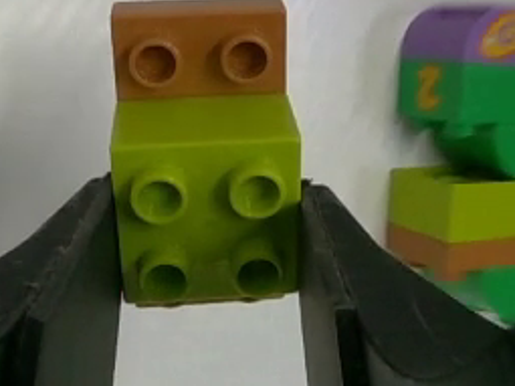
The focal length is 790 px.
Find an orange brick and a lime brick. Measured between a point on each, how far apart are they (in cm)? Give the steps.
Orange brick: pixel (198, 51), depth ≈ 14.3 cm
Lime brick: pixel (209, 219), depth ≈ 13.4 cm
Offset in the image plane ≈ 2.9 cm
Depth offset = 14.3 − 13.4 = 0.9 cm
Total distance = √(offset in the image plane² + depth offset²) = √(2.9² + 0.9²) = 3.0 cm
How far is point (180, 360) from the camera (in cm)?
24.1
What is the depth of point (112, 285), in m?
0.130
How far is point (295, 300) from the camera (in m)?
0.259
